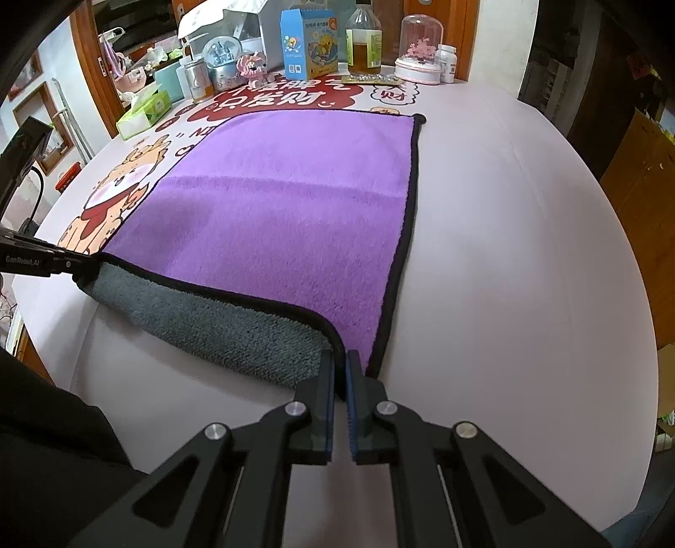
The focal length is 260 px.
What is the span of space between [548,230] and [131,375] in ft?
1.266

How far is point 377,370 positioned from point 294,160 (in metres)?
0.209

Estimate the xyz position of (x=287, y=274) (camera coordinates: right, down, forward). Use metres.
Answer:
(-0.034, -0.010, 0.168)

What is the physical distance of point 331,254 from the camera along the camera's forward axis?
0.175 m

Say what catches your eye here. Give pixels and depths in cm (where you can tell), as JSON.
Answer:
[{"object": "blue carton", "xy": [307, 42]}, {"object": "grey underside", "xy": [202, 320], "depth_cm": 13.9}, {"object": "glass bottle", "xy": [363, 37]}, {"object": "domed ornament", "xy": [419, 53]}, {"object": "towel", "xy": [286, 202], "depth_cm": 20.2}]

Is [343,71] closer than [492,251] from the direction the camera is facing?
No

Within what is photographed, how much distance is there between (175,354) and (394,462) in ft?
0.499

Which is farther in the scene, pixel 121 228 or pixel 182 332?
pixel 121 228

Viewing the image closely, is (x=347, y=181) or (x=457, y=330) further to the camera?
(x=347, y=181)

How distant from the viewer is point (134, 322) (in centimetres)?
15.1

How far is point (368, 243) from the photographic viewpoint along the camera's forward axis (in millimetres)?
178

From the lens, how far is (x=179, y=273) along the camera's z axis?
0.172m

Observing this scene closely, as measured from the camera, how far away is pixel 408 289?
0.535ft

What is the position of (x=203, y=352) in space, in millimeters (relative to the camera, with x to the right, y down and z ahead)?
(-80, 37, 136)

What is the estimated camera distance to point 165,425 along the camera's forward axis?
0.401 ft

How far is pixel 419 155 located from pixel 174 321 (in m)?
0.270

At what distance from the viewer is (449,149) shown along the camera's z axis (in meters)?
0.250

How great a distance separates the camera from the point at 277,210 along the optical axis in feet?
0.650
